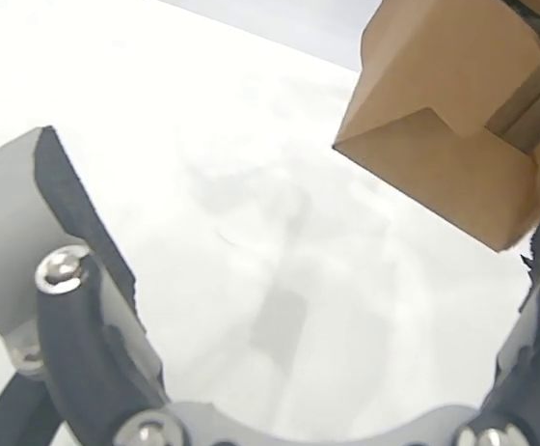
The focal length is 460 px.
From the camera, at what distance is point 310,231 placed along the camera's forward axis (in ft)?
1.286

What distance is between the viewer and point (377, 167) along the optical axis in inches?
6.79

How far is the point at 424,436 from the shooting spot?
0.063 m

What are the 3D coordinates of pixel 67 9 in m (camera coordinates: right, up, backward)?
(-0.223, 0.232, -0.495)

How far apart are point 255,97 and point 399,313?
0.880ft

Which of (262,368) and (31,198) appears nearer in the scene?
(31,198)

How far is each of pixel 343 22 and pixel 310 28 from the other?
10.60 inches

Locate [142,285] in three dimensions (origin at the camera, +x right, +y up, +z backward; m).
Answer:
(-0.081, -0.039, -0.317)

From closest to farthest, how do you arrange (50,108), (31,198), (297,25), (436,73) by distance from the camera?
(31,198), (436,73), (50,108), (297,25)

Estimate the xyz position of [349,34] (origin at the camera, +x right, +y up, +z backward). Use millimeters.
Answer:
(382, 914, -2129)

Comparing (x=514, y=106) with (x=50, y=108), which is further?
(x=50, y=108)

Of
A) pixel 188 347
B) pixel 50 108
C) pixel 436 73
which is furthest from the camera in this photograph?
pixel 50 108

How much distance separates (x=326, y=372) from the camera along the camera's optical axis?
0.314m

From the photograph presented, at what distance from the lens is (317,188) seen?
0.431 metres

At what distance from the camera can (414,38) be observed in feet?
0.443

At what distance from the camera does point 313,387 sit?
305 millimetres

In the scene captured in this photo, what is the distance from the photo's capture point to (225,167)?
410 millimetres

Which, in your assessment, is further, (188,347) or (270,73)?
(270,73)

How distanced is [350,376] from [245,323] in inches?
3.03

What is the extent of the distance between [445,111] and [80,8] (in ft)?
1.627

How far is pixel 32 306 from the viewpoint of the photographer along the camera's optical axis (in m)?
0.084

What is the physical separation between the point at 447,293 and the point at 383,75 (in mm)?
296

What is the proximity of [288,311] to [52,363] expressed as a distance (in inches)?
10.69
